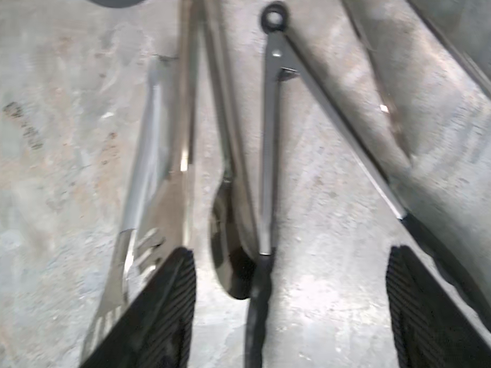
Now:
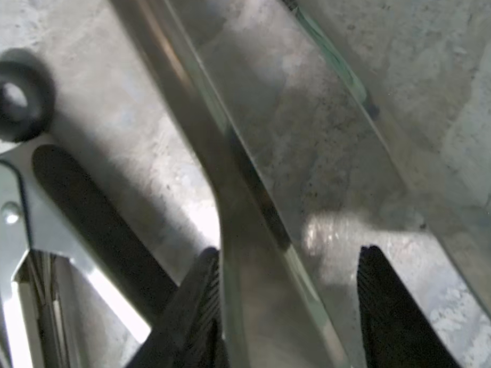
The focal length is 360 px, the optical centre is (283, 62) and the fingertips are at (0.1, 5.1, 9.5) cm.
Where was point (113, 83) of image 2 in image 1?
[313, 14]
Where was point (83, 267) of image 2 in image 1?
[300, 75]
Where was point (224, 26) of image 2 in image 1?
out of view
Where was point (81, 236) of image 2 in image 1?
[302, 63]
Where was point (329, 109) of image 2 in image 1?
[403, 24]
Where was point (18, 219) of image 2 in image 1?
[278, 55]
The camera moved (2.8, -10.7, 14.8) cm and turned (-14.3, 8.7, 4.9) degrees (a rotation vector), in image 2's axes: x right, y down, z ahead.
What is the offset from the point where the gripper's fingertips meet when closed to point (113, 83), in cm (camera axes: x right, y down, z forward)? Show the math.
Match in image 1: (313, 14)
Lens distortion: small
Corrected for the turn = (313, 14) rotated by (14.3, -8.7, -4.9) degrees = (250, -83)
Parallax in y = -83 - 83 = -166 px
Pixels from centre = -83 - 62 = -145 px
Depth = (focal length * move down - pixels from centre * move ahead) / parallax = (360 * (-10.7) - (-145) * 14.8) / (-166) = (-3852 - (-2146)) / (-166) = -1706 / (-166) = 10.3 cm
Right of the camera = (x - centre x) * depth / focal length = (113 - 283) * 10.3 / 360 = -4.9 cm
Down from the camera = (y - centre y) * depth / focal length = (83 - 62) * 10.3 / 360 = 0.6 cm
Offset = (right, down, depth) - fingertips = (-4.9, 0.6, 10.3) - (0.1, 5.1, 9.5) = (-5.0, -4.5, 0.8) cm
If I closed now, would that point be between the fingertips? no
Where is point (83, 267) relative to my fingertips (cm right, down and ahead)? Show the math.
Match in image 1: (300, 75)
Lens distortion: small
Corrected for the turn = (300, 75) rotated by (14.3, -8.7, -4.9) degrees = (242, -15)
Parallax in y = -15 - 267 = -282 px
Pixels from centre = -15 - 62 = -77 px
Depth = (focal length * move down - pixels from centre * move ahead) / parallax = (360 * (-10.7) - (-77) * 14.8) / (-282) = (-3852 - (-1139.6)) / (-282) = -2712.4 / (-282) = 9.6 cm
Right of the camera ≈ -5.4 cm
Down from the camera ≈ 5.1 cm
Offset = (right, down, depth) - fingertips = (-5.4, 5.1, 9.6) - (0.1, 5.1, 9.5) = (-5.5, 0.0, 0.1) cm
If I closed now, would that point be between the fingertips? no
